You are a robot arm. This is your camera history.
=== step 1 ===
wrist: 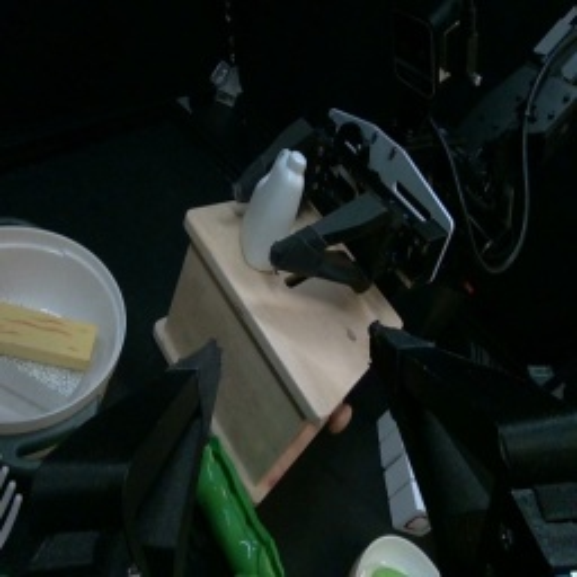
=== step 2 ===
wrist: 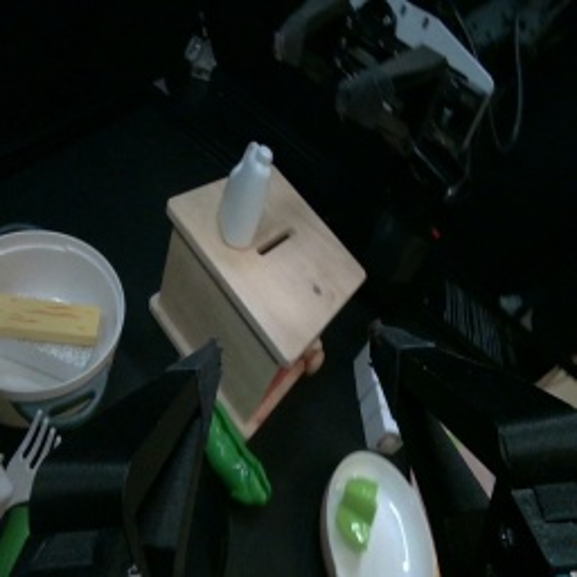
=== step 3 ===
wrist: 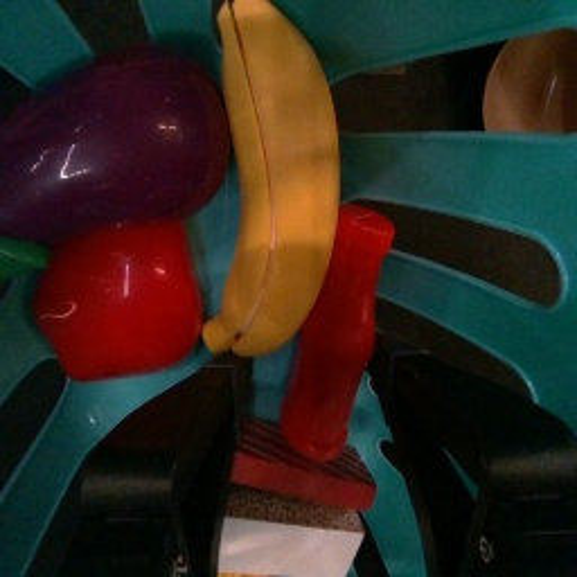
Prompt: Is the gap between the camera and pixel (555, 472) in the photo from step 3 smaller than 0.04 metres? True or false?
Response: False.

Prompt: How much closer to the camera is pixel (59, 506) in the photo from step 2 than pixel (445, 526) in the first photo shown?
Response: 0.03 metres.

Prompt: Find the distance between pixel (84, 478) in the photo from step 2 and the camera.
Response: Approximately 0.07 metres.

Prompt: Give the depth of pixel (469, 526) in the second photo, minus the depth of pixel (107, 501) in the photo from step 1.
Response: 0.03 metres.

